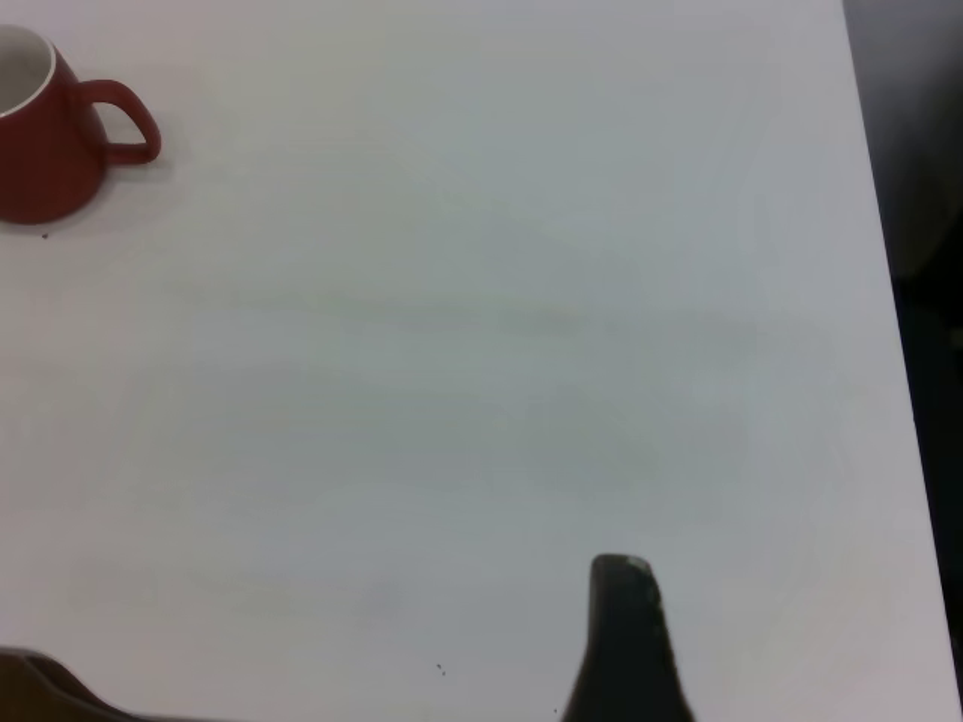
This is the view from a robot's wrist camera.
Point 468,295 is 0 millimetres above the table.
